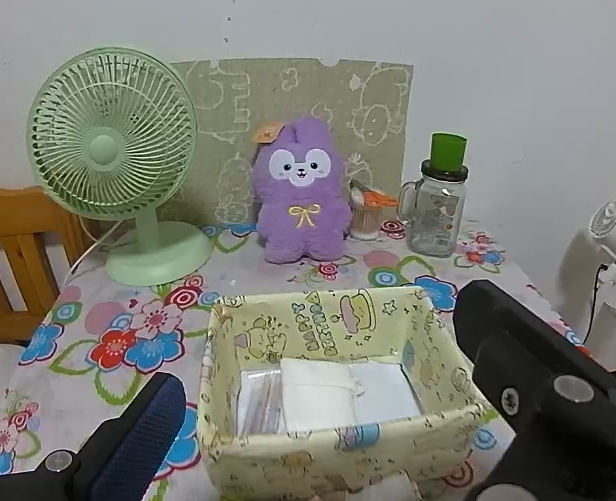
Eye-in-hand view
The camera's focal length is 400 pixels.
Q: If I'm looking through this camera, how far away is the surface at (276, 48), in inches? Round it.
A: About 23 in.
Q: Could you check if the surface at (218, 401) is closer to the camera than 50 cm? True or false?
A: true
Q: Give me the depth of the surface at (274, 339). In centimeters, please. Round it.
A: I'd say 37 cm.
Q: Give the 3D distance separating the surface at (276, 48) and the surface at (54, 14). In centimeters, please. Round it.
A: 40 cm
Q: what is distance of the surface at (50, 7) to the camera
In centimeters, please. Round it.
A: It's 48 cm away.
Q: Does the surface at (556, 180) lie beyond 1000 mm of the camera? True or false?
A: false
